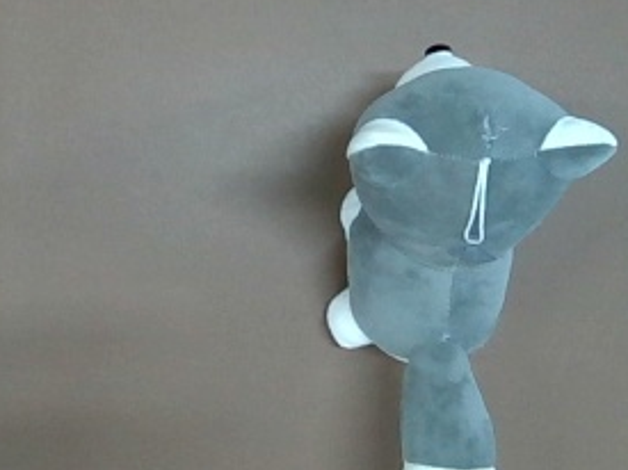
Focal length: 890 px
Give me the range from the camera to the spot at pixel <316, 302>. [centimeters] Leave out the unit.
62.3
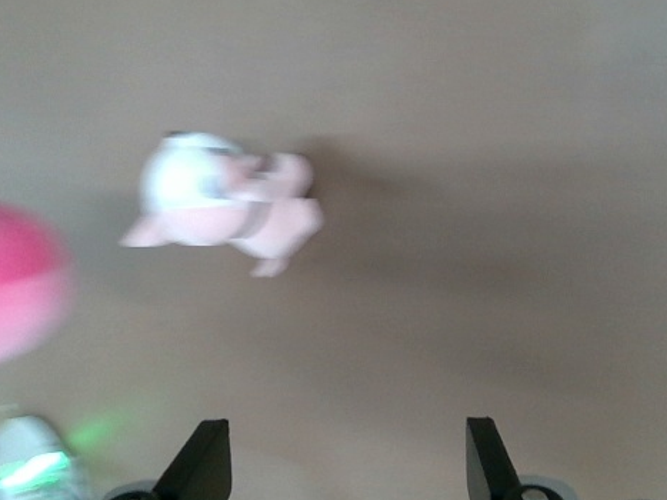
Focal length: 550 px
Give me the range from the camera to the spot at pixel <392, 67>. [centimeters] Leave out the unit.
56.0
